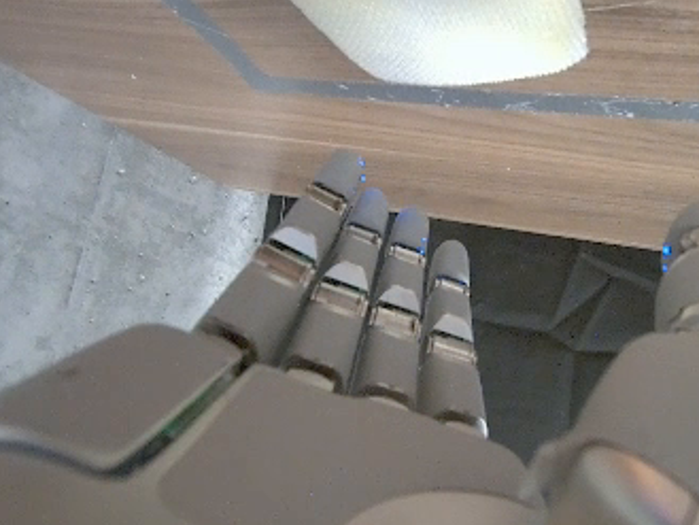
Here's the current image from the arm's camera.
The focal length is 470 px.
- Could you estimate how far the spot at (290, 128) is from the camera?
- Somewhere near 37.3 centimetres.
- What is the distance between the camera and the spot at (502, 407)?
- It's about 47.4 centimetres away.
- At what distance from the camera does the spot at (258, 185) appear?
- I'd estimate 57.8 centimetres.
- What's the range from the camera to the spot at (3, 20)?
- It's about 33.1 centimetres away.
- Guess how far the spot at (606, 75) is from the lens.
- 19.9 centimetres, roughly.
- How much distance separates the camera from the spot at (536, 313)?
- 47.4 centimetres from the camera.
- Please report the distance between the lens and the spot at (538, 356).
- I'd estimate 46.7 centimetres.
